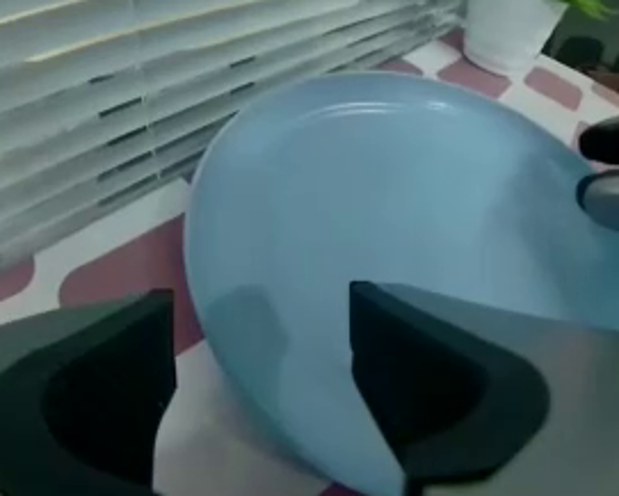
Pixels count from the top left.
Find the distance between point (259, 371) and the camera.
5.0 in
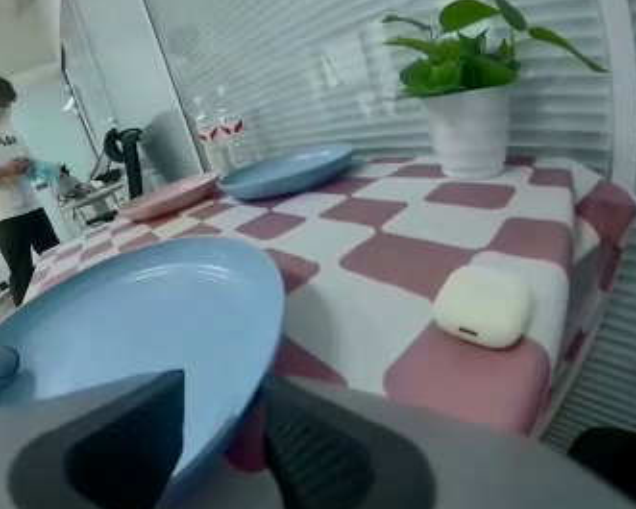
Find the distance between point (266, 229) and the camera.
12.8 in
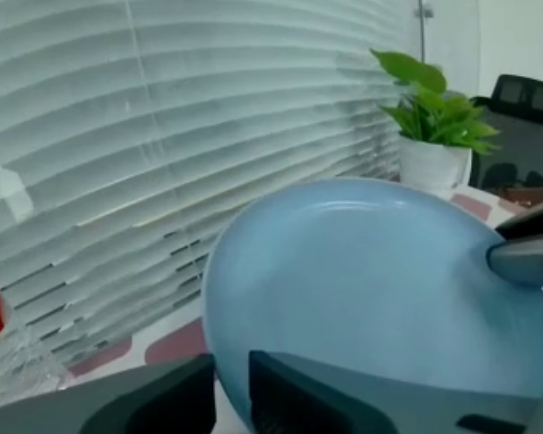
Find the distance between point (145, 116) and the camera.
6.7 in
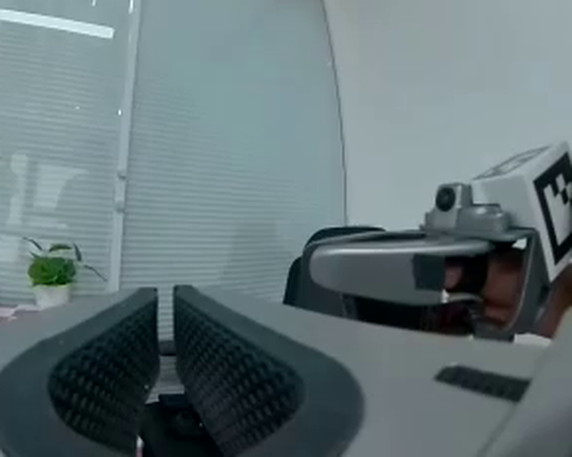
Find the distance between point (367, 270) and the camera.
6.5 in
